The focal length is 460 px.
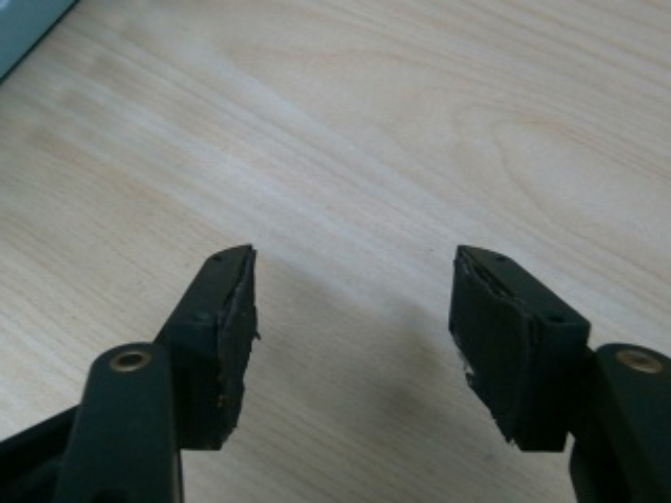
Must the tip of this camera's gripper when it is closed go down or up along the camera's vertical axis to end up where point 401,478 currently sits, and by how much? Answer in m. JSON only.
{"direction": "down", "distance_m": 0.046}

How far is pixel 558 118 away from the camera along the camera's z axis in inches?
5.66

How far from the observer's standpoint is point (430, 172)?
0.135m

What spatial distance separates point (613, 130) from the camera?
14.4 cm

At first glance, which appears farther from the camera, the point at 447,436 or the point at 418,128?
the point at 418,128

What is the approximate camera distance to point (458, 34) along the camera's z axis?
152 mm

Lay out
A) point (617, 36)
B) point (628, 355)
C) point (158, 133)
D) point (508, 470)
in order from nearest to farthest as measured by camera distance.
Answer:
1. point (628, 355)
2. point (508, 470)
3. point (158, 133)
4. point (617, 36)

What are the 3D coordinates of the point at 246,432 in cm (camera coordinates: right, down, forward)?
(-2.2, 4.4, 10.9)

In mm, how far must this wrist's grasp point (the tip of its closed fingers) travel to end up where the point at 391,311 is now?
16

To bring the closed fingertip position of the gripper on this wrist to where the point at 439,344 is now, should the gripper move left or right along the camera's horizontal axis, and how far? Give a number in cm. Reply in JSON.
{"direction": "right", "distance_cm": 2.3}

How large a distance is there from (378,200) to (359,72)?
45 millimetres

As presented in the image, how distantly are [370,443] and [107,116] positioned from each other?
119mm

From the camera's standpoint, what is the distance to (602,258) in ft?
0.427

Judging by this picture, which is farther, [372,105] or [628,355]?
[372,105]

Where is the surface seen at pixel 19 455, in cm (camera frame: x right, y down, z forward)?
(-4.1, 2.6, 5.6)

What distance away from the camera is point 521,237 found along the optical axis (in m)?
0.130

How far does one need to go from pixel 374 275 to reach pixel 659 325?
77 millimetres

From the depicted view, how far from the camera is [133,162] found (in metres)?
0.129

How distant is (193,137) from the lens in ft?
0.437

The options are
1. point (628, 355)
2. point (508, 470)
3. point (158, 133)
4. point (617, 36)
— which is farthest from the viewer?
point (617, 36)

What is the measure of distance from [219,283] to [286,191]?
0.055 meters

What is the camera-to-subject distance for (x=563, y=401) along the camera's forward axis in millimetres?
73

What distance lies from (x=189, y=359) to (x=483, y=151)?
0.350 ft

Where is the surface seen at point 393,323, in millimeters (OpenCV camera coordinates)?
(15, 19, 120)

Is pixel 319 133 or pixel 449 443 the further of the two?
pixel 319 133

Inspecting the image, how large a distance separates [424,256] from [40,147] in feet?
0.379

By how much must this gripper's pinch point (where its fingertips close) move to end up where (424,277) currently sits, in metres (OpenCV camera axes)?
(0.021, -0.001, 0.012)
